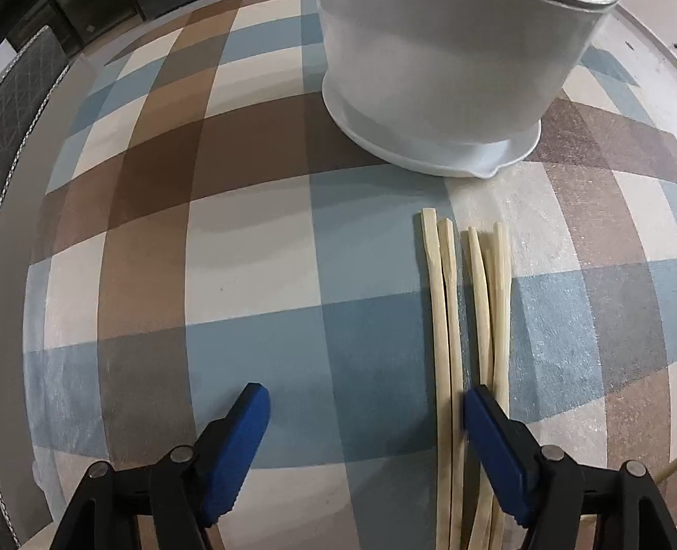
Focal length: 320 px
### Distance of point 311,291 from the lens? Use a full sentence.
From where the picture was taken, point 311,291 is about 12.9 centimetres away.

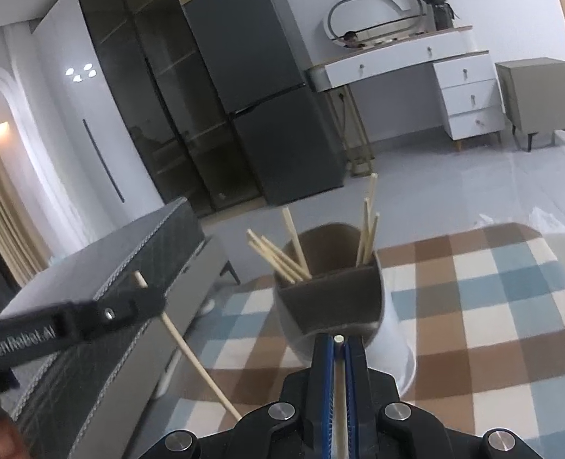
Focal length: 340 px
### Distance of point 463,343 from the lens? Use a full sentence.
From where the picture was taken, point 463,343 is about 33.2 centimetres away.

